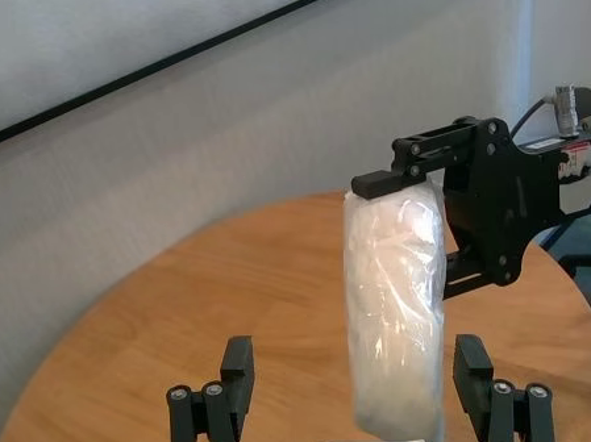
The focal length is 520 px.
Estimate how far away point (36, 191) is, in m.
0.611
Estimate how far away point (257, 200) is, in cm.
84.0
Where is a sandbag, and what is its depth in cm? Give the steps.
Position in the image: (396, 317)
Edge pixels: (346, 315), (444, 315)
Apparent size = 444 - 346 = 98 px
Actual size ~ 3.8 cm
Distance = focal length * actual size / apparent size = 520 * 3.8 / 98 = 20.2 cm
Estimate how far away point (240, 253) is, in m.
0.694
